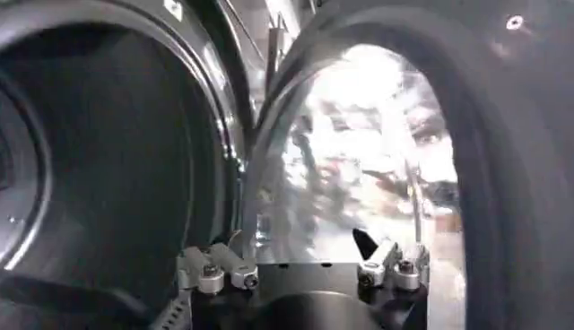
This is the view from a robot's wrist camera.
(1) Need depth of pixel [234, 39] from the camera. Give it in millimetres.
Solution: 488 millimetres
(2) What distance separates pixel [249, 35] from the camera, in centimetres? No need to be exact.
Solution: 56 centimetres
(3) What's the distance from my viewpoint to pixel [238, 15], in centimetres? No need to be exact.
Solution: 50 centimetres
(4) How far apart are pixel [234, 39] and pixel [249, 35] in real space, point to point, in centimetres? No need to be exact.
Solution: 9 centimetres
